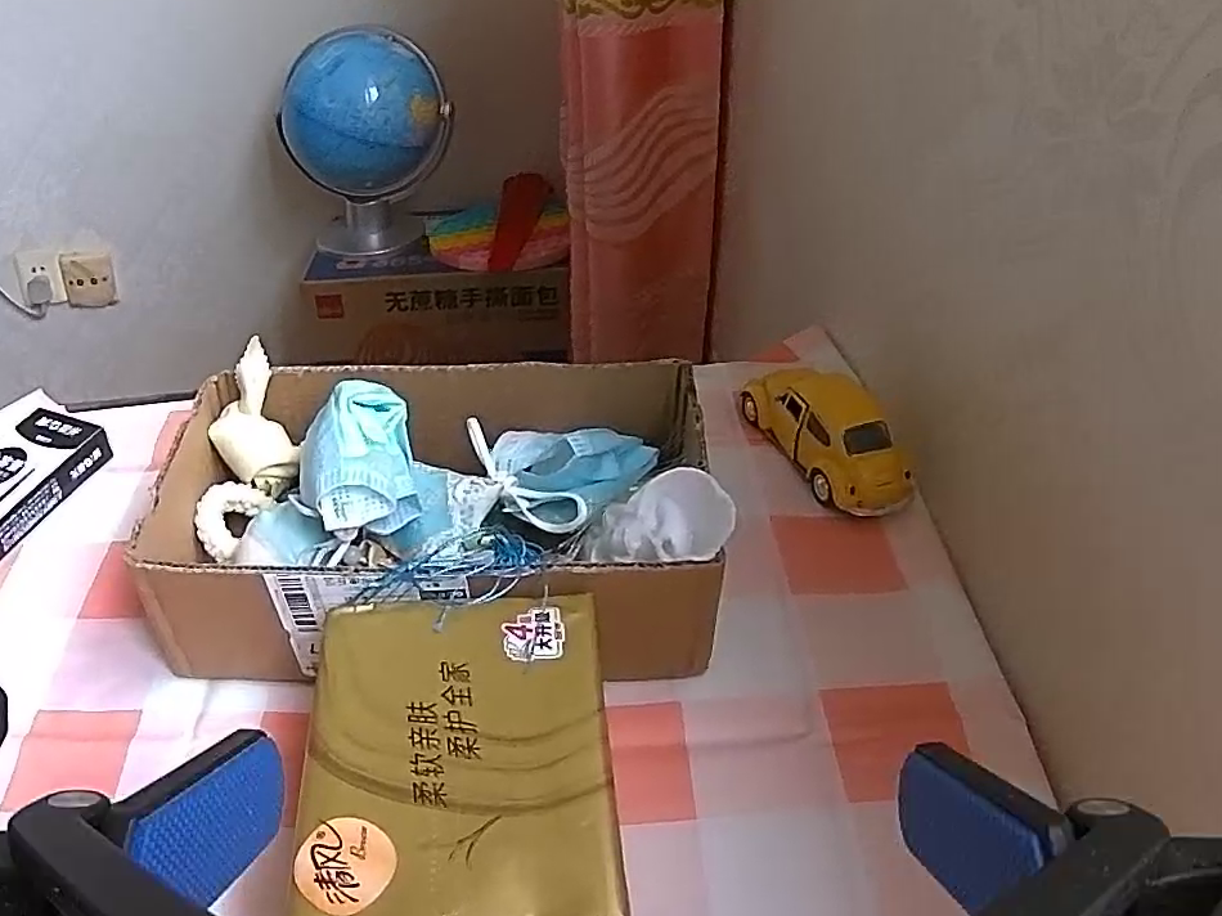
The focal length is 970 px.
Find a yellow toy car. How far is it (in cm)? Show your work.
Location: (823, 422)
Opposite edges: (799, 468), (875, 399)
Apparent size = √((875 - 799)² + (468 - 399)²) = 103 px
Physical size ≈ 5.2 cm
Distance from the camera = focal length × physical size / apparent size = 970 × 5.2 / 103 = 49.0 cm
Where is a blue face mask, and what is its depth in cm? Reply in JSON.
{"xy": [359, 480], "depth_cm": 34.9}
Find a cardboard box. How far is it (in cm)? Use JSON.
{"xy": [216, 619], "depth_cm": 35.1}
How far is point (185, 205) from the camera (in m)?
1.241
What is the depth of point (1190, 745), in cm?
25.6
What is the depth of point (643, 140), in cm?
85.4
